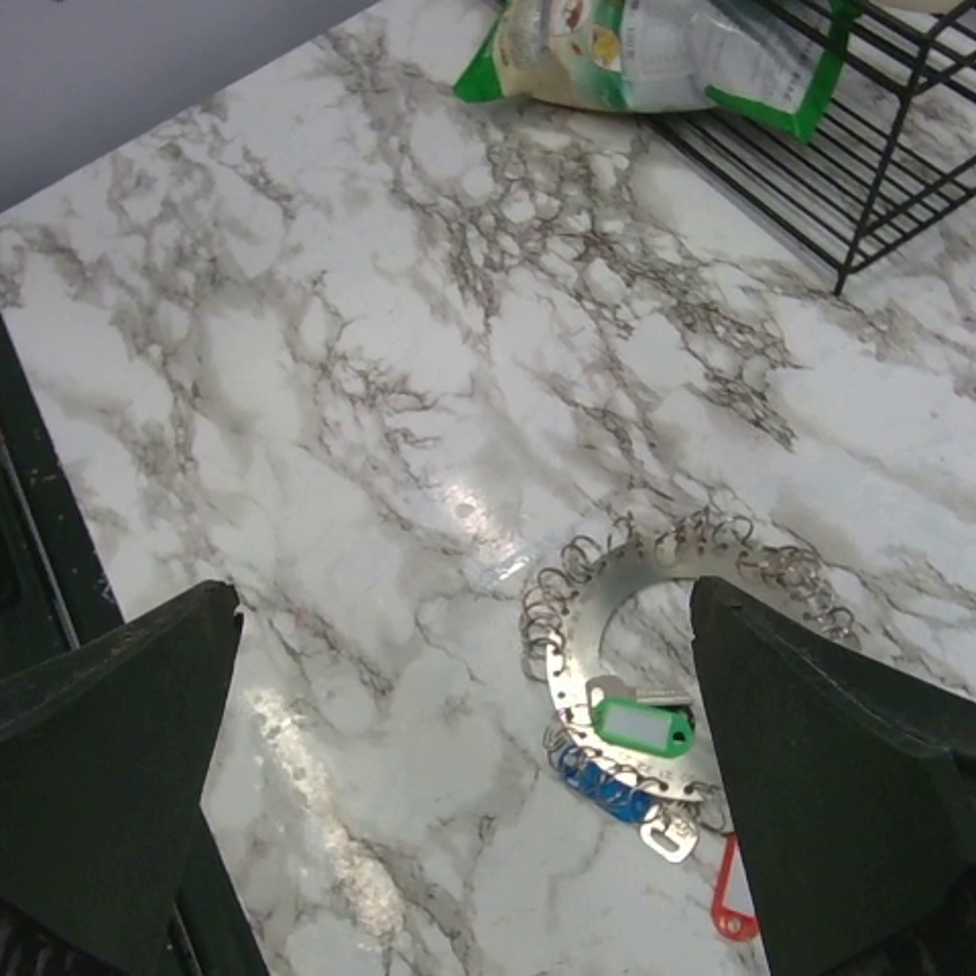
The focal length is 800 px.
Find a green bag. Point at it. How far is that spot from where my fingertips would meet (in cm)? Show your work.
Where the fingertips would meet: pixel (458, 598), depth ≈ 14.9 cm
Green bag: pixel (611, 55), depth ≈ 52.9 cm
Ahead = object depth − fingertip depth = 52.9 − 14.9 = 38.0 cm
Right of the fingertips ≈ 8.6 cm
Down from the fingertips ≈ -31.1 cm
Straight-line distance = √(ahead² + right² + down²) = √(38.0² + 8.6² + (-31.1)²) = 49.9 cm
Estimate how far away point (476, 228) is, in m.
0.57
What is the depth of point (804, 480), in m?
0.44
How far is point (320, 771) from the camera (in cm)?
41.7
